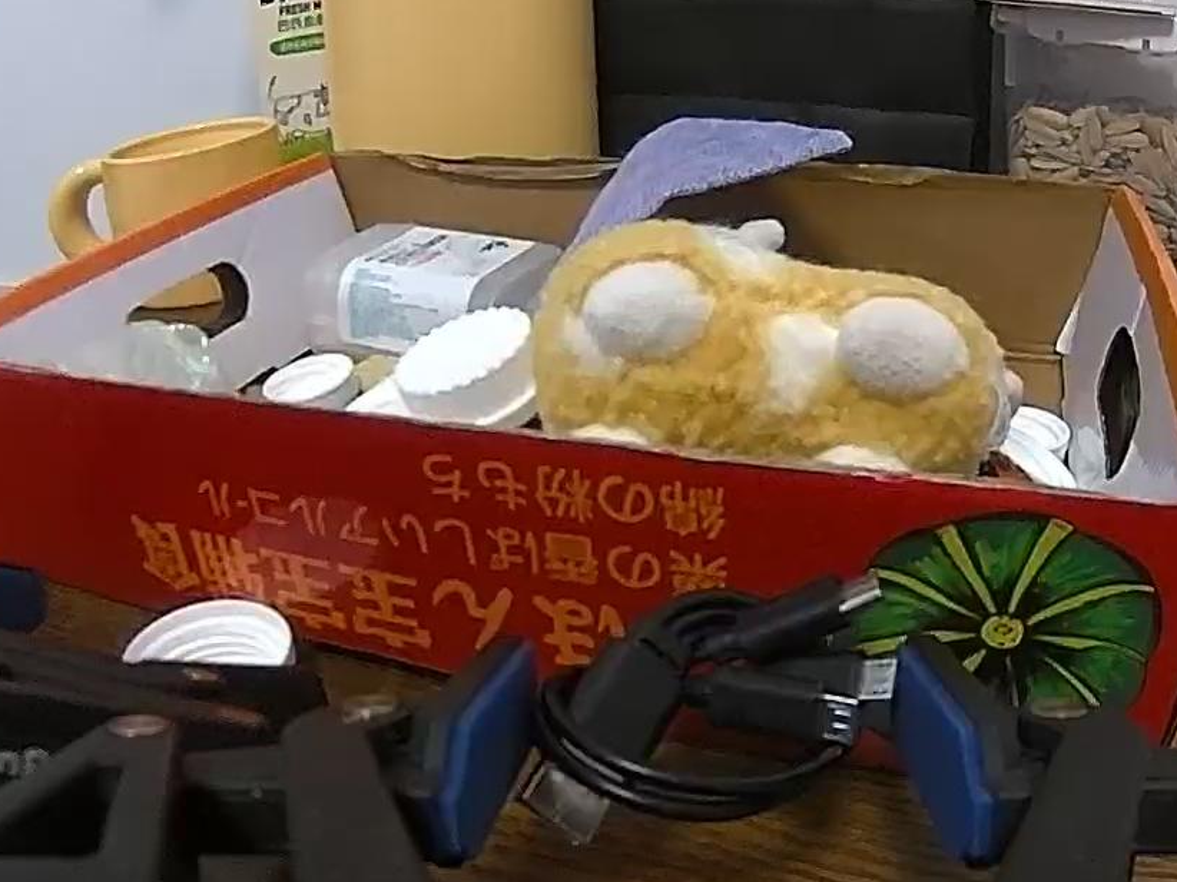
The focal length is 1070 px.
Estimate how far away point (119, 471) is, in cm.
22.5
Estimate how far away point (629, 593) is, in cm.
19.8
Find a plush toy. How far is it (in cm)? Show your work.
Location: (677, 334)
Edge pixels: (536, 321), (1001, 360)
Size in the image = √((1001 - 536)² + (360 - 321)²) = 467 px
Real size ≈ 9.5 cm
Depth = focal length × real size / size in the image = 1070 × 9.5 / 467 = 21.8 cm
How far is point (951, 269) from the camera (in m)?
0.383
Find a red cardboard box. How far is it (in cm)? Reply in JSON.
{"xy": [407, 540], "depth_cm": 20.6}
